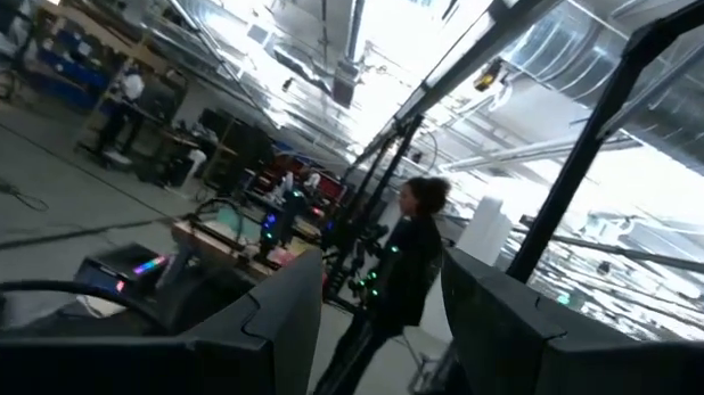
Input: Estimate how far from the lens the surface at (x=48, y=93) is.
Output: 4.85 metres.
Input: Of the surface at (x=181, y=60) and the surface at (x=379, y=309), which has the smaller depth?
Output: The surface at (x=379, y=309).
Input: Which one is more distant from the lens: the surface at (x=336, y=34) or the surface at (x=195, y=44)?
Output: The surface at (x=195, y=44).
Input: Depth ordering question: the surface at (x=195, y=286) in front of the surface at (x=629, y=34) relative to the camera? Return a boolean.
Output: True
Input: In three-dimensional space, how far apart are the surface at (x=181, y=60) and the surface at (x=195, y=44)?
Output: 0.30 metres.
